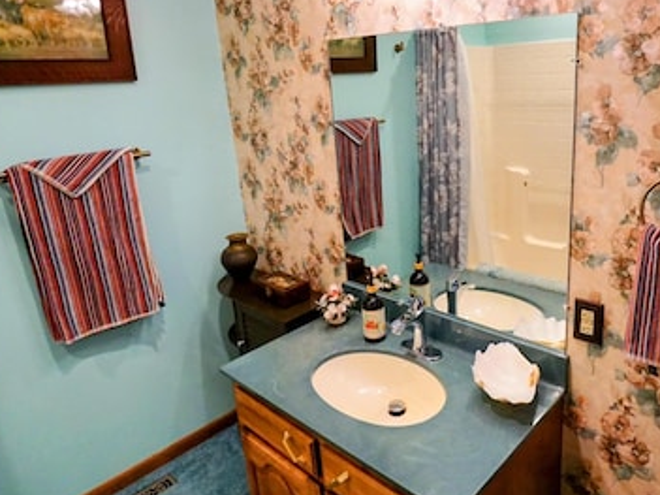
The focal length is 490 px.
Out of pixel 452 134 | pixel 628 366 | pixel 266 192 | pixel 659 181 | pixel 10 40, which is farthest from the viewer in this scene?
pixel 266 192

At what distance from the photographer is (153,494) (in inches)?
92.8

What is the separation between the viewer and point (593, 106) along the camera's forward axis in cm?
107

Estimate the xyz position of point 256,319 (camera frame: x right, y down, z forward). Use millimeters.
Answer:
(-273, 283, 2126)

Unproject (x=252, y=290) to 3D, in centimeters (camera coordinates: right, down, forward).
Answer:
(-31, 18, 225)

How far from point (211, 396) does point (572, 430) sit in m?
1.79

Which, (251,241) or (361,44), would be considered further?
(251,241)

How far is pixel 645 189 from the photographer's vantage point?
1034 millimetres

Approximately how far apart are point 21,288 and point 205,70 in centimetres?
110

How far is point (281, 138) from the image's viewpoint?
2.11 metres

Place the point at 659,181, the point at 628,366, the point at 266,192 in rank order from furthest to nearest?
the point at 266,192
the point at 628,366
the point at 659,181

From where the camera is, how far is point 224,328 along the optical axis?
8.51 ft

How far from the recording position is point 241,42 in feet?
7.00

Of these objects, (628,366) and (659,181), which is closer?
(659,181)

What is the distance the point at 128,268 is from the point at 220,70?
3.09 ft

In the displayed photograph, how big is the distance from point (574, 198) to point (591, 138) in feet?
0.53

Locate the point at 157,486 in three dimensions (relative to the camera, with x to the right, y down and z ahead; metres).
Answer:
(-0.71, 1.02, 2.40)

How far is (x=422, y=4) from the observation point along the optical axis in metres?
1.38

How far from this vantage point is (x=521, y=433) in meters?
1.19

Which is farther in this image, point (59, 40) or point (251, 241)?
point (251, 241)

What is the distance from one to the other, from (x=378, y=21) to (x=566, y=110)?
70 cm

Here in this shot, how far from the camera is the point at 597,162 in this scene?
3.61 feet

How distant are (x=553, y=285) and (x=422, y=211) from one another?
52 cm
